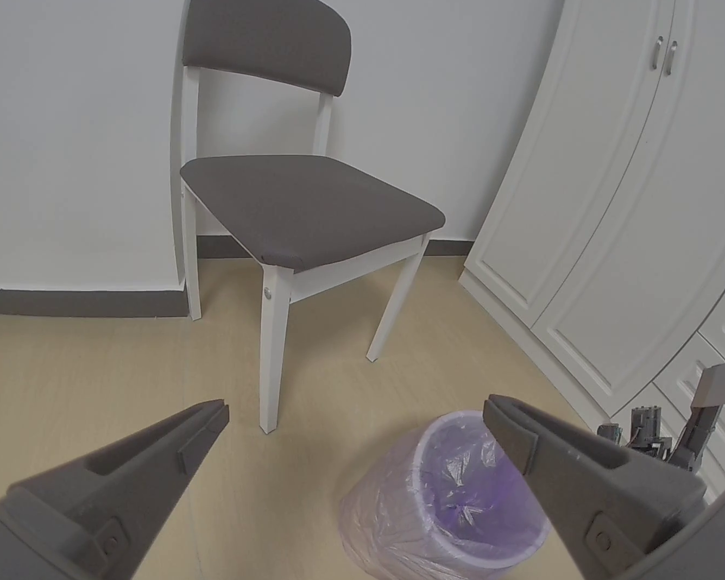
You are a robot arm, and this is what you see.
the point at (583, 283) distance to camera: 28.9 inches
further back: the point at (480, 215) or the point at (402, 194): the point at (480, 215)
Euclidean distance the point at (396, 429) to the point at (402, 194): 20.2 inches
the point at (396, 429) depth value: 24.1 inches
real distance the point at (480, 215) to the point at (138, 367): 58.6 inches
the point at (138, 367) range from camera: 20.6 inches
dist the point at (162, 153) to the point at (441, 275): 44.3 inches
farther from viewpoint the point at (441, 275) vs the point at (162, 153): the point at (441, 275)
